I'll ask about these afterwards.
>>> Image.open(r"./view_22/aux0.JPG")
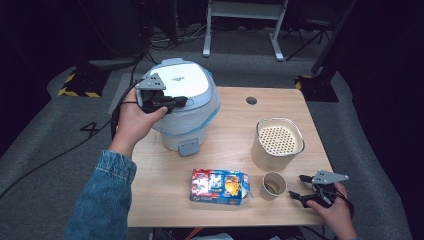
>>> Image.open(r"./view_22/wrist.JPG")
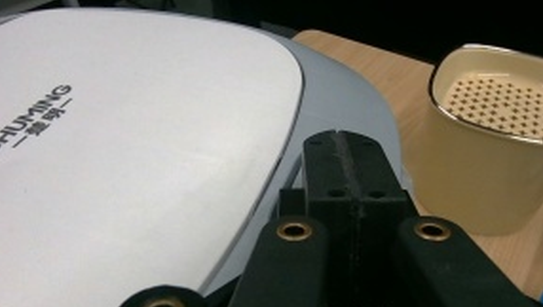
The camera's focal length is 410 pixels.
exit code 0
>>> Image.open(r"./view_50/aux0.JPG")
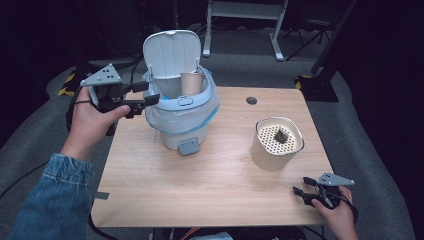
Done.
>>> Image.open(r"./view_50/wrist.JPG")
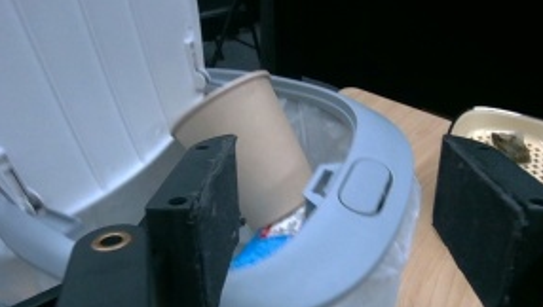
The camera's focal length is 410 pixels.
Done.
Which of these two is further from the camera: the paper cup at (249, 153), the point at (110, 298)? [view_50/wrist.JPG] The paper cup at (249, 153) is the more distant one.
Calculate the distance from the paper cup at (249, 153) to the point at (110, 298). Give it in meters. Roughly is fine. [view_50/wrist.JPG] Somewhere around 0.19 meters.
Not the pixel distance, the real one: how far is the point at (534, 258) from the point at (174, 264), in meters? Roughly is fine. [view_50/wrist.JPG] It comes to 0.07 meters.
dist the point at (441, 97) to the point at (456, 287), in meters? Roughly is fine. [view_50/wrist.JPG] They're about 1.03 meters apart.
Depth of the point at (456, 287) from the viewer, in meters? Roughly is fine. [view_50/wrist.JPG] That's 0.43 meters.
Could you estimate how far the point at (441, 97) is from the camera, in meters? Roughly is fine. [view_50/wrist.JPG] Estimated at 1.34 meters.
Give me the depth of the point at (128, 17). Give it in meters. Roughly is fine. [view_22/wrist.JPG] The point at (128, 17) sits about 0.20 meters away.
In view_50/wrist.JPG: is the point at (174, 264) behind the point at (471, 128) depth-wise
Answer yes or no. No.
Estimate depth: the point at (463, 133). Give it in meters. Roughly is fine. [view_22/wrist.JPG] 0.33 meters or so.
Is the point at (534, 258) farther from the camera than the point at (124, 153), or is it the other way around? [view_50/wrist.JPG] The farther one is the point at (124, 153).
